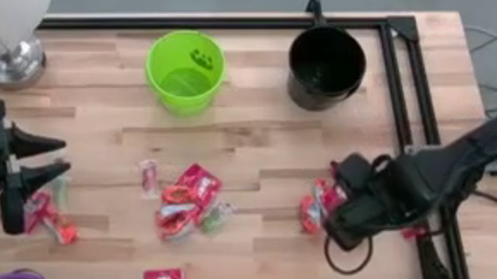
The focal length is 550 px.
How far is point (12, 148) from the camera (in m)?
0.76
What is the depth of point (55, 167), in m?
0.74
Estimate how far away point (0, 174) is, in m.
0.71
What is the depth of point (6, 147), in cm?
67.5
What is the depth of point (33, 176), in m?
0.72
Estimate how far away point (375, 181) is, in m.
0.77
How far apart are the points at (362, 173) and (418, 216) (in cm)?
14.7
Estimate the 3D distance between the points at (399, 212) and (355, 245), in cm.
14.1
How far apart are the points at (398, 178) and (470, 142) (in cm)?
10.0
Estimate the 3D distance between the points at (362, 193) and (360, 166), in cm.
10.5
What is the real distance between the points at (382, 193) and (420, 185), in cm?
6.1
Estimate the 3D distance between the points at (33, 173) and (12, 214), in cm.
7.1
